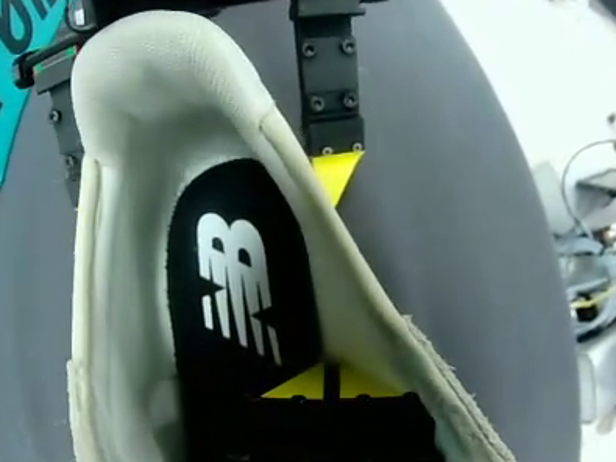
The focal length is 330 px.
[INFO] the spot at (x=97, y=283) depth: 7.8 centimetres
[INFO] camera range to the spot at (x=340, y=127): 11.2 centimetres
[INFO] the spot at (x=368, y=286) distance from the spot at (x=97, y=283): 7.9 centimetres
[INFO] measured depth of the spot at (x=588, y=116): 126.3 centimetres
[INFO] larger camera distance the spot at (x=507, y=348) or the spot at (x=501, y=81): The spot at (x=501, y=81)
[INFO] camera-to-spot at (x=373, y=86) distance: 20.0 centimetres
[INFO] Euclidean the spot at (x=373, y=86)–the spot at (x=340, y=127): 10.9 centimetres
